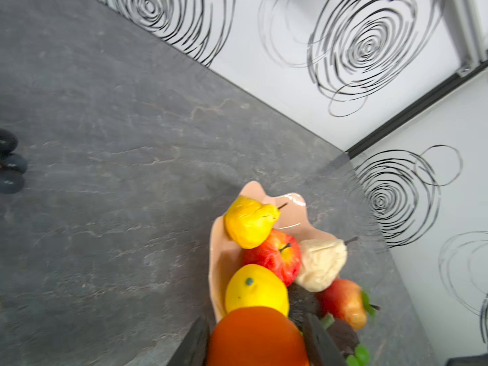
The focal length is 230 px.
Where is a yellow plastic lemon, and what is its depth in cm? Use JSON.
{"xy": [256, 288], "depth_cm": 20.7}
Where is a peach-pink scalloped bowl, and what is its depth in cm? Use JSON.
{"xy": [292, 222], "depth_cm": 36.6}
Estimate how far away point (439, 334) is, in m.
0.620
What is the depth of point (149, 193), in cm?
27.7
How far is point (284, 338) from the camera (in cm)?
8.1
